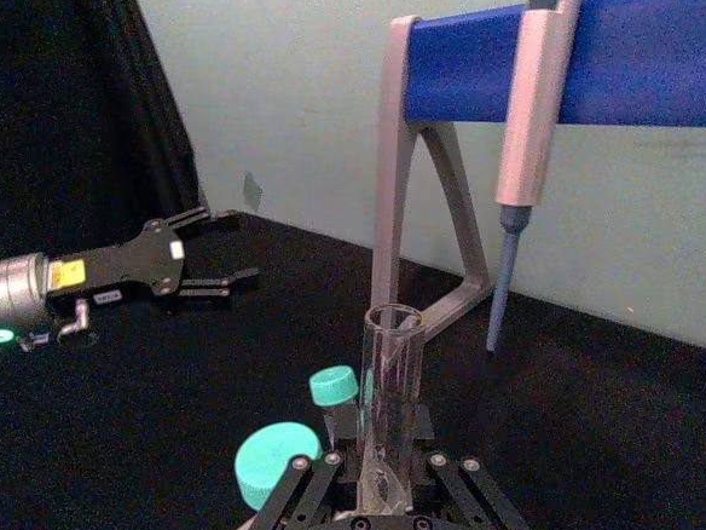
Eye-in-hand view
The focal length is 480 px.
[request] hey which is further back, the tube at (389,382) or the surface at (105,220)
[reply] the surface at (105,220)
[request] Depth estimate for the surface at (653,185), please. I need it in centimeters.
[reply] I'd say 36.1 centimeters.
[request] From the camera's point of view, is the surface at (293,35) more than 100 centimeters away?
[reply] No
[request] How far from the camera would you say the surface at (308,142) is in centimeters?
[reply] Roughly 66.8 centimeters from the viewpoint.
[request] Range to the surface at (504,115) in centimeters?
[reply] It's roughly 29.3 centimeters from the lens.
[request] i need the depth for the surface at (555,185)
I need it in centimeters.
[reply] That's 42.1 centimeters.
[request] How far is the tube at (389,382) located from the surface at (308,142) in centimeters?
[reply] Around 57.9 centimeters, point to point.
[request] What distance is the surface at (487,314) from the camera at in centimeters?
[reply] That's 47.0 centimeters.
